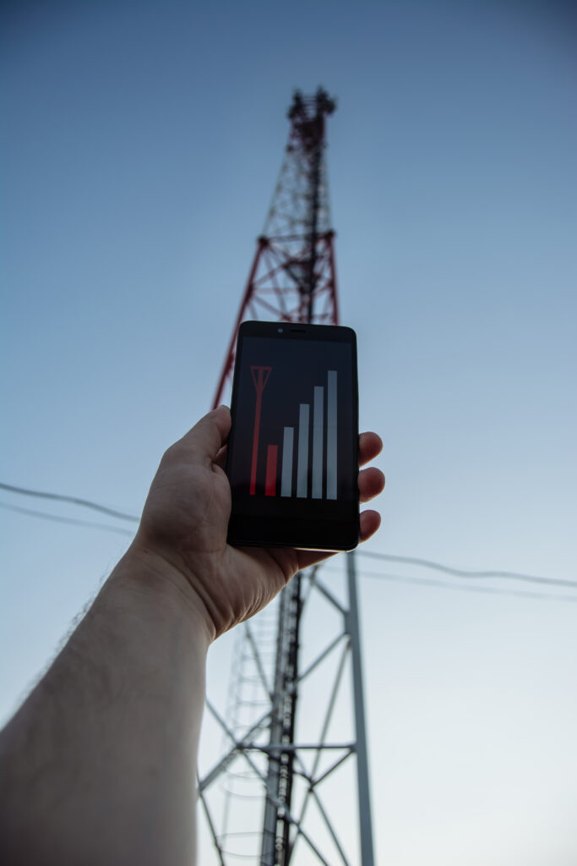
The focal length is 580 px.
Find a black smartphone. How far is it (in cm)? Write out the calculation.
Location: (294, 437)
Edges: (294, 325), (294, 546)
Apparent size = 546 - 325 = 221 px
Physical size: about 14.0 cm
Depth = focal length * physical size / apparent size = 580 * 14.0 / 221 = 36.7 cm
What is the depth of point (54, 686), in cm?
20.9
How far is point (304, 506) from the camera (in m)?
0.353
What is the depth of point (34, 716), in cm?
19.8
